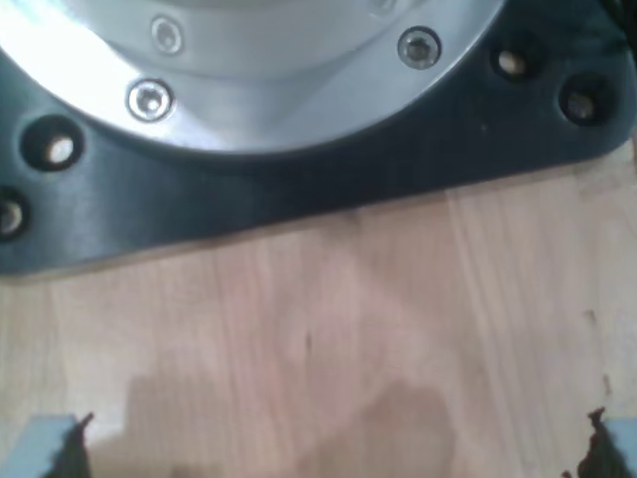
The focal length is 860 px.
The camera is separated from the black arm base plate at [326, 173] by 178 millimeters.
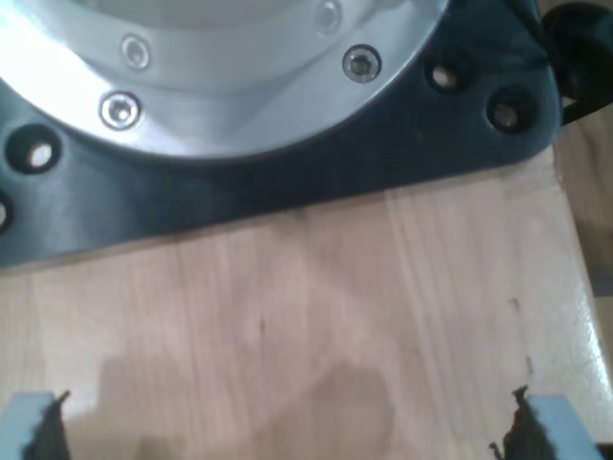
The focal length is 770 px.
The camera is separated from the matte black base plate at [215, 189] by 177 millimeters.
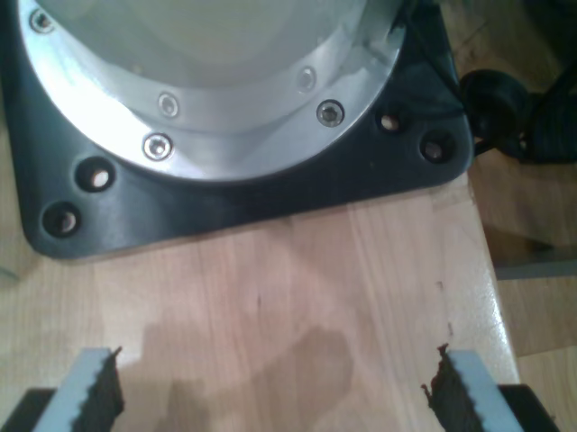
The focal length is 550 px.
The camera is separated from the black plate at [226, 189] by 177 millimeters.
